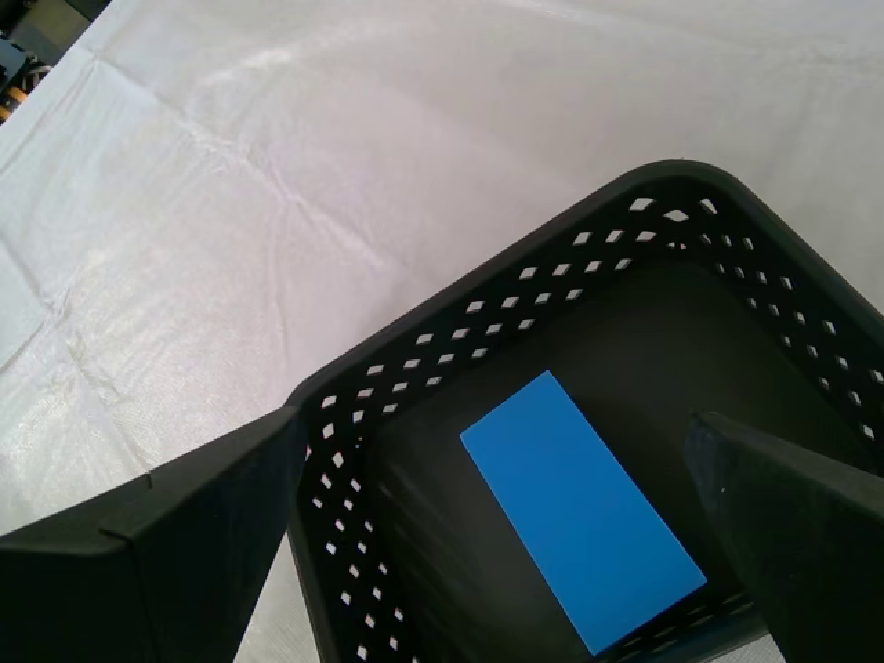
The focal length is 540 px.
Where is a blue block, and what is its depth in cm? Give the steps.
Location: (580, 507)
Edge pixels: (506, 403), (650, 619)
Apparent span = √((650 − 506)² + (619 − 403)²) = 260 px
Real span ≈ 8.3 cm
Depth = focal length × real span ÷ apparent span = 540 × 8.3 ÷ 260 = 17.2 cm
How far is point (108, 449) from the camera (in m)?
0.32
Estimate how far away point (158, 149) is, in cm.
41.7
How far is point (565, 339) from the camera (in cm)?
23.3
